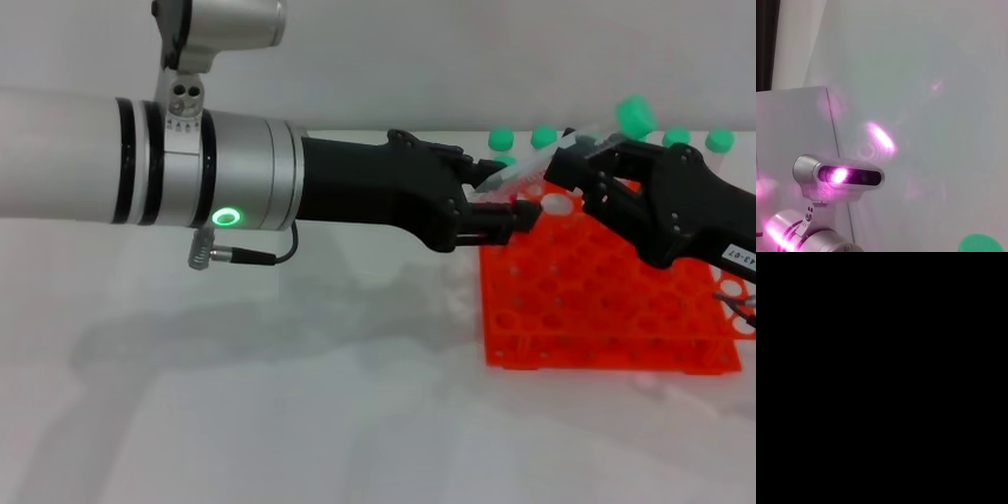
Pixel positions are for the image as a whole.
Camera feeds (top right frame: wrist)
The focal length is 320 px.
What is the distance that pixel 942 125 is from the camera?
792 millimetres

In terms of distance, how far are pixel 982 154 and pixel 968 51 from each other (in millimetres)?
221

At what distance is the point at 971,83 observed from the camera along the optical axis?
0.676 meters

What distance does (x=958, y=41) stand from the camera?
697 mm

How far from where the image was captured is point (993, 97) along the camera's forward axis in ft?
2.047

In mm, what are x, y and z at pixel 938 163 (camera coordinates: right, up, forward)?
(147, -98, 826)

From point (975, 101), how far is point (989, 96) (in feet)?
0.138

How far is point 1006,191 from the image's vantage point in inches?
24.61

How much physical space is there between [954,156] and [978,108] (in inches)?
5.86

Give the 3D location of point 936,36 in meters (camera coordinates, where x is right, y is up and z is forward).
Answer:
(0.131, 0.216, 0.770)

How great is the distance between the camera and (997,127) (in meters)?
0.624

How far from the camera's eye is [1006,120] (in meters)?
0.602

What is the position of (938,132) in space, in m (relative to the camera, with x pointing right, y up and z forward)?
(0.144, -0.017, 0.810)

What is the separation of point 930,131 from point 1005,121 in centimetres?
26.2

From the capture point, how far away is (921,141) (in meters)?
0.888

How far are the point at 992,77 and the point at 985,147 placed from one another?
147 mm

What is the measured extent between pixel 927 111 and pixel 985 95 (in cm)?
21.8

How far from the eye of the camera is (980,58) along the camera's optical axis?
25.30 inches
